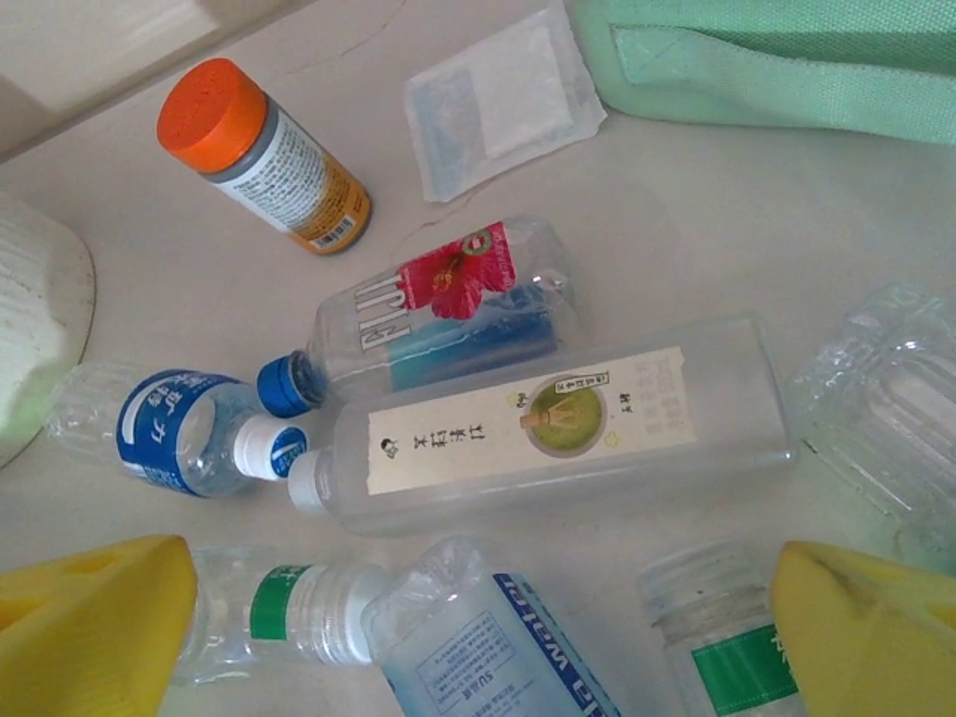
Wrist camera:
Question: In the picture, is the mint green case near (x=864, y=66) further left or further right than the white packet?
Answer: right

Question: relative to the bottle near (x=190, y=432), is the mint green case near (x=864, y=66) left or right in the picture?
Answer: right

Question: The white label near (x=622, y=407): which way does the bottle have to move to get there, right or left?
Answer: right

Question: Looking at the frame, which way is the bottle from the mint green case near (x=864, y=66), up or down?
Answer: down

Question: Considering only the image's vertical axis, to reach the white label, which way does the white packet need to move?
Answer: down

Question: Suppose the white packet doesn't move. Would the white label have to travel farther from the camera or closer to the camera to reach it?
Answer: farther

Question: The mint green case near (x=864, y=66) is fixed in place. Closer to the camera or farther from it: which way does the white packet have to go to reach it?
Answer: closer

